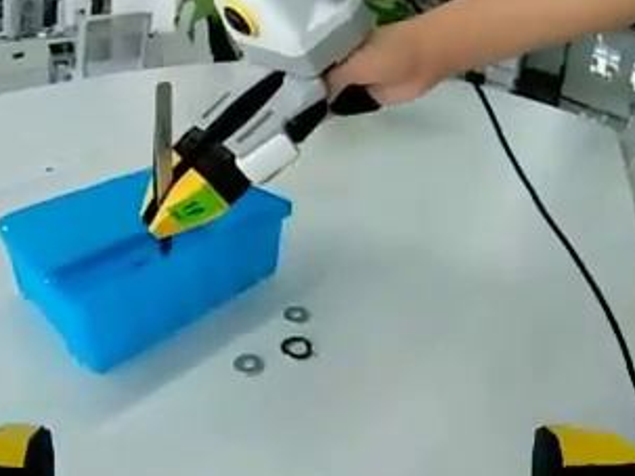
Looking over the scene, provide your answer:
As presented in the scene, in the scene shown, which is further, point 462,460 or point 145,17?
point 145,17

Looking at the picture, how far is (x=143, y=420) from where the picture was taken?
0.188 meters

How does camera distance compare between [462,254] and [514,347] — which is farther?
[462,254]

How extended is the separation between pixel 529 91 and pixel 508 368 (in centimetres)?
610.1

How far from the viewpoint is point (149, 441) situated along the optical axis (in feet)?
0.584

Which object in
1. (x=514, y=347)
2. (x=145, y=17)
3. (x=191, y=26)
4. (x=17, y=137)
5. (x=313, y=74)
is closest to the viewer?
(x=313, y=74)

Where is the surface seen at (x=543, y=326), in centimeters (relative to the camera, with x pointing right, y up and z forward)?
(16.8, -6.5, 29.3)

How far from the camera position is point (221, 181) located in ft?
0.800

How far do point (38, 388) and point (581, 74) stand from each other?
6280mm

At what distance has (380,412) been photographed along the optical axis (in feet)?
0.702

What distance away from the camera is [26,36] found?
95.16 inches

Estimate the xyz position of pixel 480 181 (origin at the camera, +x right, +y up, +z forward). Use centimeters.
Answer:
(21.7, 7.4, 55.7)

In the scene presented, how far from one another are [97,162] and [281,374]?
36.9 cm

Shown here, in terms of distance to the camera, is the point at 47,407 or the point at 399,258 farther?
the point at 399,258

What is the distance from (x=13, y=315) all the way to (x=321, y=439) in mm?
202

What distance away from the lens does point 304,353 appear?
247 mm

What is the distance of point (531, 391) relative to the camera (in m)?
0.234

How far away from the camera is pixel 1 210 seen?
0.338 meters

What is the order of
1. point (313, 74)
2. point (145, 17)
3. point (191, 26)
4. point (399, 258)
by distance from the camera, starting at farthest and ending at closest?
point (145, 17)
point (191, 26)
point (399, 258)
point (313, 74)

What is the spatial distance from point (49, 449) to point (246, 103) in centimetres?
23.1

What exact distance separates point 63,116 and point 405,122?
2.015ft

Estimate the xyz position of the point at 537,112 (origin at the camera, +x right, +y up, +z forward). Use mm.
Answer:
(730, 409, 1291)

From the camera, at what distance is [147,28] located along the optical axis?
2259 mm
